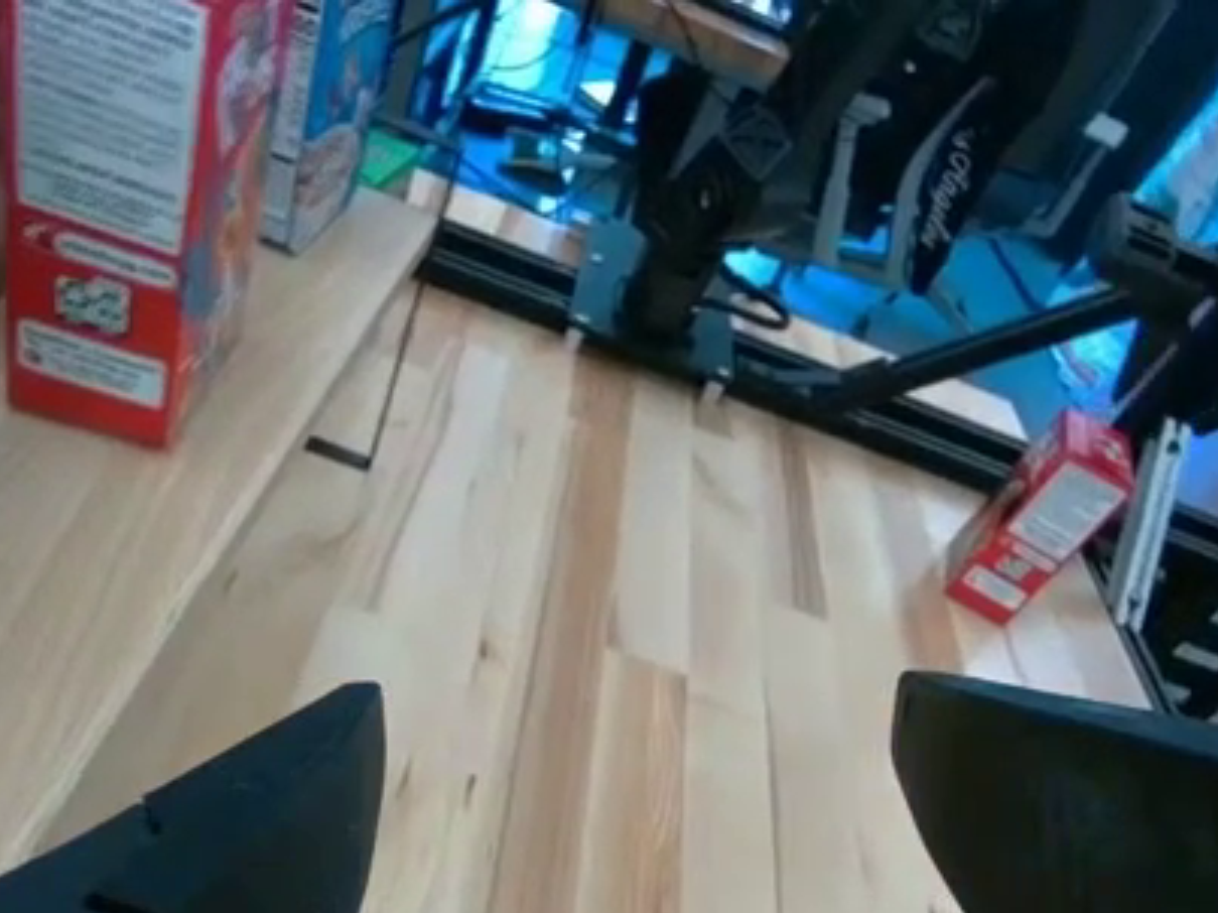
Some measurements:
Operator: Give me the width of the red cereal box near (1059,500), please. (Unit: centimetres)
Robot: 5.4
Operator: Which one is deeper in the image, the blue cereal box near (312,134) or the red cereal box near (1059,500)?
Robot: red cereal box
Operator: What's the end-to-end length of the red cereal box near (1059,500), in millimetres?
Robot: 133
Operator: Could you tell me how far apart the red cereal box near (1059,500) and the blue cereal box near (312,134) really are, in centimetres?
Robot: 44.3
